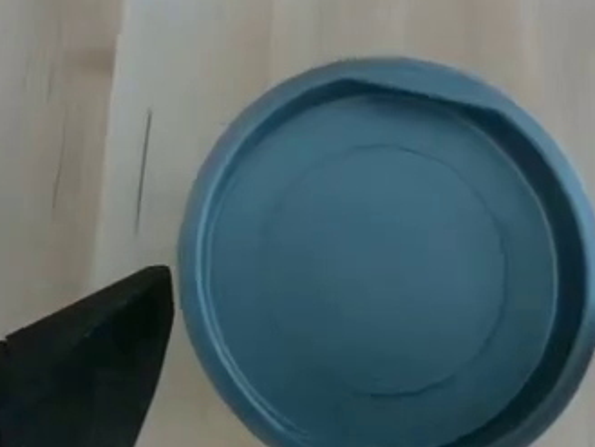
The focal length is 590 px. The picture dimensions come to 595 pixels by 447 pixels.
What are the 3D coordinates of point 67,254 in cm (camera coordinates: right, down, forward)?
(-6.3, 0.8, 16.8)

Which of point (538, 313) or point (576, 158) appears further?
point (576, 158)

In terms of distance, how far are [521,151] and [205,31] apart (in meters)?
0.12

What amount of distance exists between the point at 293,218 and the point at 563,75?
13.5 centimetres

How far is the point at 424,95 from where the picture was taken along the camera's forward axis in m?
0.09

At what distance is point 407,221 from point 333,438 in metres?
0.03

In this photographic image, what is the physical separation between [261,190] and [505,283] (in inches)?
1.61

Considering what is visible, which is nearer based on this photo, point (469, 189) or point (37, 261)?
point (469, 189)

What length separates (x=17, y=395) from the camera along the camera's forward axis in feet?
0.22

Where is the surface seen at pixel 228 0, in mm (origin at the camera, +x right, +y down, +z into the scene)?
(-21, -70, 185)

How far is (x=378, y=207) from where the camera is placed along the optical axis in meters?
0.09

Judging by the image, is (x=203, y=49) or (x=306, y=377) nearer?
(x=306, y=377)

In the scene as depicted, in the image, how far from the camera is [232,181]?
0.304ft

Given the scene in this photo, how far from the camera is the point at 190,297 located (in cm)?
8.5

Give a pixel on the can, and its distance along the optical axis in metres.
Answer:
(393, 277), 0.092 metres

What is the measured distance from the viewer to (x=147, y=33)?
182 mm

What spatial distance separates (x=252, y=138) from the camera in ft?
0.30

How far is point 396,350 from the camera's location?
0.295ft
